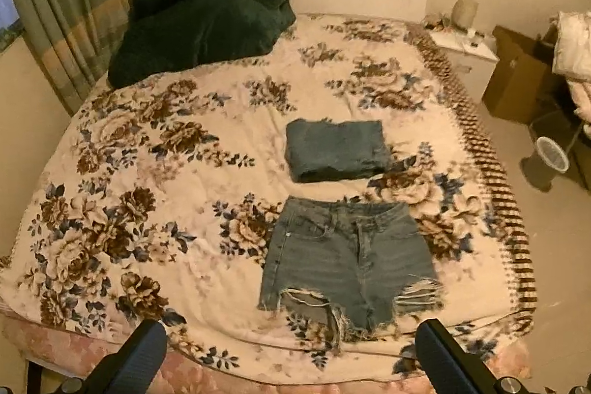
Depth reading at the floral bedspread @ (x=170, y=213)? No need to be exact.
Estimated at 797 mm.
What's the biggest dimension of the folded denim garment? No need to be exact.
312 mm.
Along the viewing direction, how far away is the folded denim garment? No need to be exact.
Roughly 833 mm from the viewpoint.
